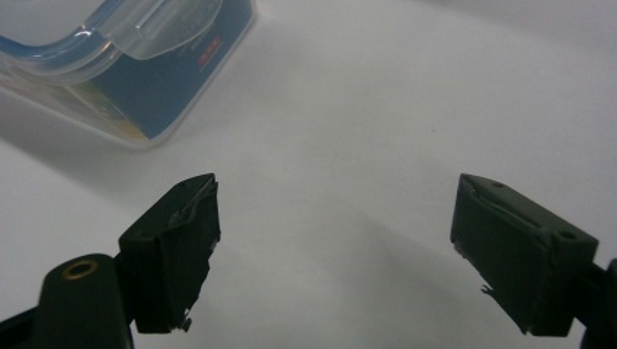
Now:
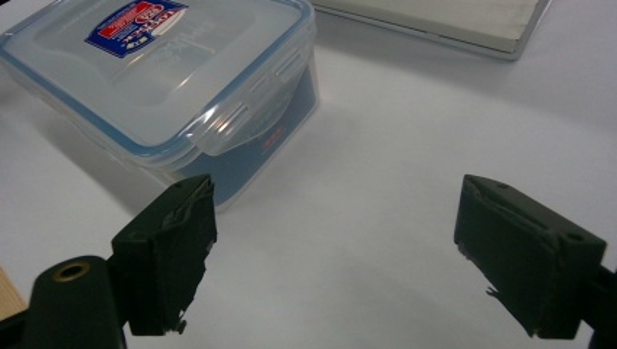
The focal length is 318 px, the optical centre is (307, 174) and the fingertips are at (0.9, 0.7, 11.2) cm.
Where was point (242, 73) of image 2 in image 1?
out of view
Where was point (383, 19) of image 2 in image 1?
out of view
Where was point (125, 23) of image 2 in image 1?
out of view
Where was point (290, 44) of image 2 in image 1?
out of view
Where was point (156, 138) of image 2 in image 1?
[51, 36]
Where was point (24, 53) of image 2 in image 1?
out of view
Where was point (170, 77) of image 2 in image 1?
out of view
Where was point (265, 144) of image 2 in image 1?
[201, 59]
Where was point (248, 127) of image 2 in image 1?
[176, 27]
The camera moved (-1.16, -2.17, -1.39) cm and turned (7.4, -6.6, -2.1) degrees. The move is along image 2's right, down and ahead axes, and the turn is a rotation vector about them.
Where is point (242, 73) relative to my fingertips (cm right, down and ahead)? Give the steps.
Match in image 1: out of view, so can't triangulate
Depth ≈ 15.0 cm
Right of the camera = (x - centre x) × depth / focal length = (242 - 307) × 15.0 / 318 = -3.1 cm
Down from the camera = (y - centre y) × depth / focal length = (73 - 174) × 15.0 / 318 = -4.8 cm
Offset = (right, down, depth) - fingertips = (-3.1, -4.8, 15.0) - (0.9, 0.7, 11.2) = (-4.0, -5.5, 3.8) cm
If I closed now, would that point be between the fingertips? no
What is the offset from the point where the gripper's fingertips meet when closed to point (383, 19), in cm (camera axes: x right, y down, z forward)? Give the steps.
Match in image 1: out of view, so can't triangulate
Depth ≈ 26.0 cm
Right of the camera = (x - centre x) × depth / focal length = (383 - 307) × 26.0 / 318 = 6.2 cm
Down from the camera = (y - centre y) × depth / focal length = (19 - 174) × 26.0 / 318 = -12.7 cm
Offset = (right, down, depth) - fingertips = (6.2, -12.7, 26.0) - (0.9, 0.7, 11.2) = (5.3, -13.4, 14.8) cm
If I closed now, would that point be between the fingertips? no
